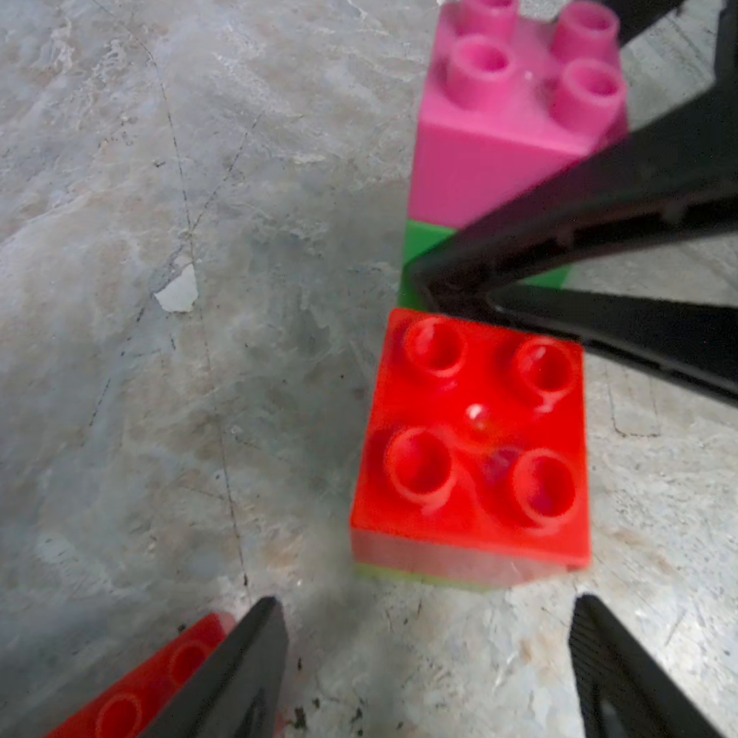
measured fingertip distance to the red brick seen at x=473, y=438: 1.5 in
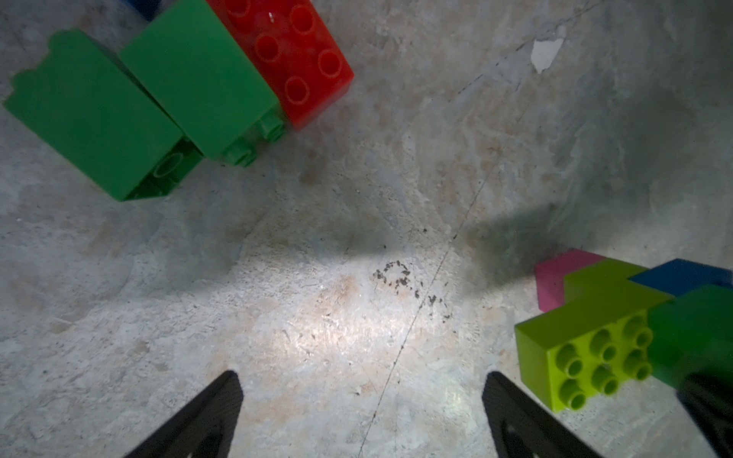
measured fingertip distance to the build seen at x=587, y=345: 3.7 in
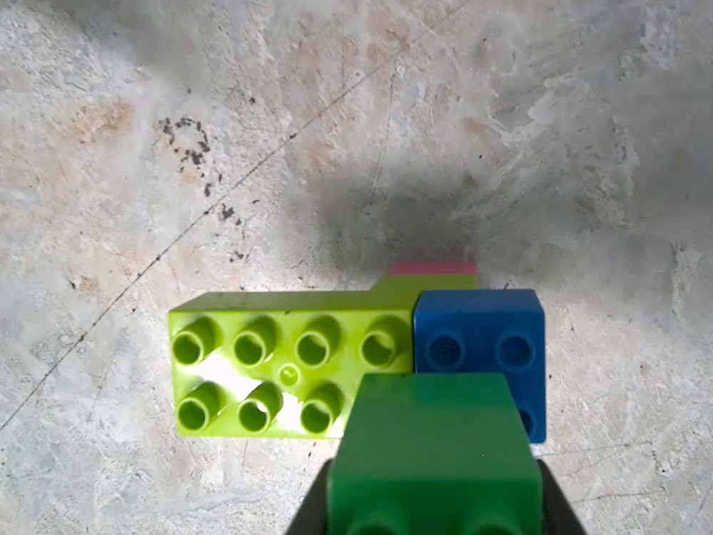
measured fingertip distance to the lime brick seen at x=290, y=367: 1.9 in
